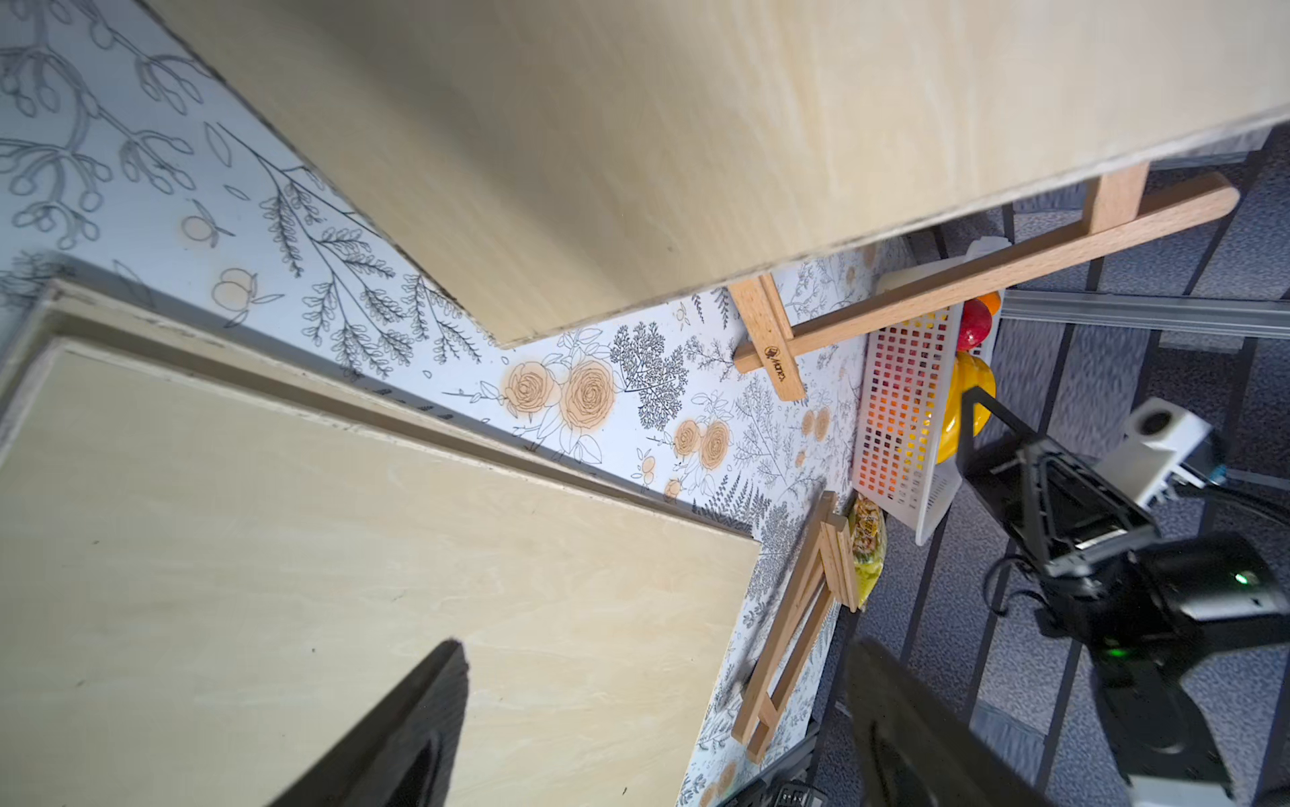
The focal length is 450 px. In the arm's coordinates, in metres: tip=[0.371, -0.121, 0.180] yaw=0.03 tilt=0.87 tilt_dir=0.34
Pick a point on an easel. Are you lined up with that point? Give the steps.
Easel: pixel (1126, 220)
Going straight down, the gripper lands at: (397, 475)
Offset right in the picture ≈ 0.275 m
Offset up in the picture ≈ 0.099 m
Picture right, in the arm's axes = (cos(yaw), sin(yaw)) = (cos(0.03), sin(0.03)) = (1.000, 0.030)
Picture up, in the arm's axes = (-sin(yaw), cos(yaw)) = (-0.030, 1.000)
Move = offset right * picture right + offset up * picture up = 0.275 * (1.000, 0.030) + 0.099 * (-0.030, 1.000) = (0.272, 0.107) m
New position = tip + move = (0.371, -0.121) + (0.272, 0.107) = (0.643, -0.014) m
Length of the move = sqrt(0.272^2 + 0.107^2) = 0.292 m
Lined up (within 0.02 m)? 0.292 >= 0.02, so no
